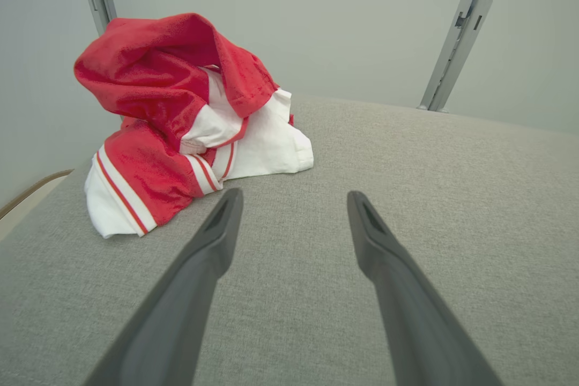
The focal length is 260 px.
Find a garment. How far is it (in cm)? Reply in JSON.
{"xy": [207, 133], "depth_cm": 22.9}
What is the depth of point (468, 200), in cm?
28.0
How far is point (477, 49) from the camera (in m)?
0.704
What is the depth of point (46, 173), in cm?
58.0
